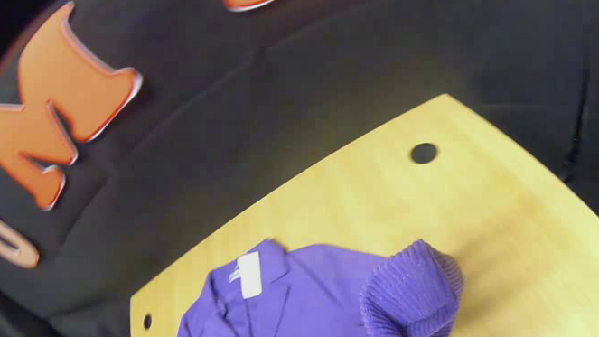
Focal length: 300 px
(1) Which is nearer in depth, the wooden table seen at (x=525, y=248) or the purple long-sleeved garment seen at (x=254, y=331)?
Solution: The wooden table
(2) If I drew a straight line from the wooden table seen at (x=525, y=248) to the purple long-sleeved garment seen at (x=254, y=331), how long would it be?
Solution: 452 millimetres
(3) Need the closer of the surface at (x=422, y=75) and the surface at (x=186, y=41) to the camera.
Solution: The surface at (x=186, y=41)
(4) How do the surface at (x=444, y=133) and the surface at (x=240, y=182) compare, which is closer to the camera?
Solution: The surface at (x=444, y=133)
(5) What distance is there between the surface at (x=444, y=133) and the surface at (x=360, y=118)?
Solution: 169 millimetres
